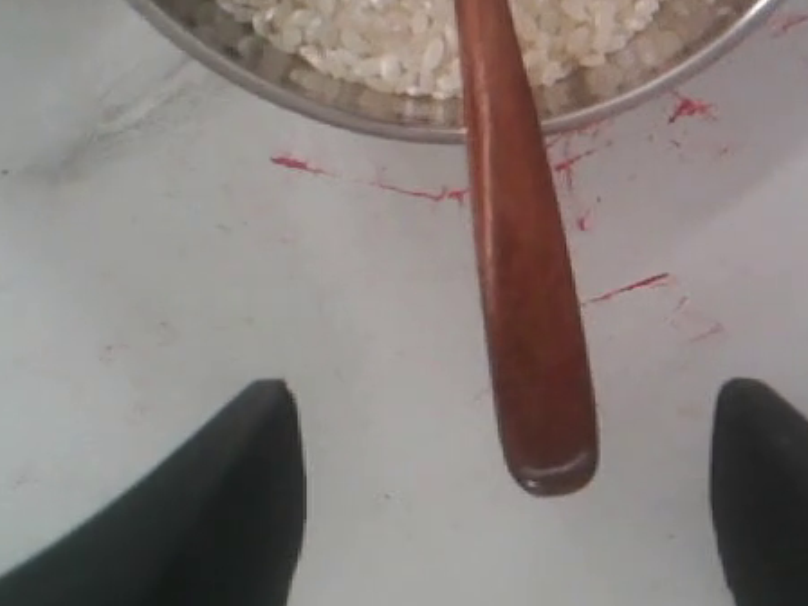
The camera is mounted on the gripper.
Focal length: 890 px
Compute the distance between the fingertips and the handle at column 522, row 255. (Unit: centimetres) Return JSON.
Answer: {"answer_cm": 3.5}
